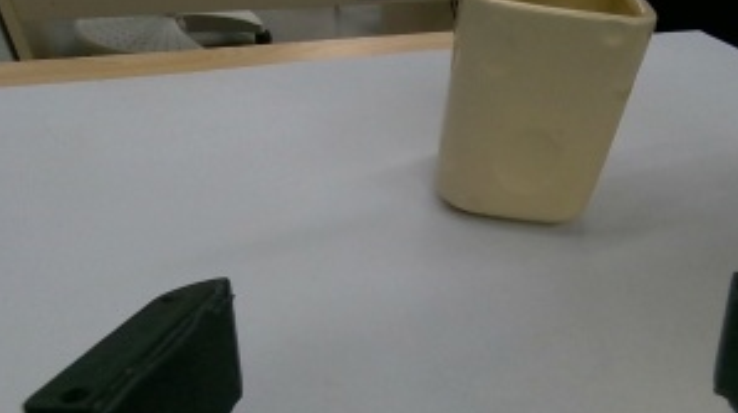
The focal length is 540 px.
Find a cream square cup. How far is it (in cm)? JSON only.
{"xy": [541, 87], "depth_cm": 23.6}
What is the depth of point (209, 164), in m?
0.303
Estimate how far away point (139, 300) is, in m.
0.223
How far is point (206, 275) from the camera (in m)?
0.237
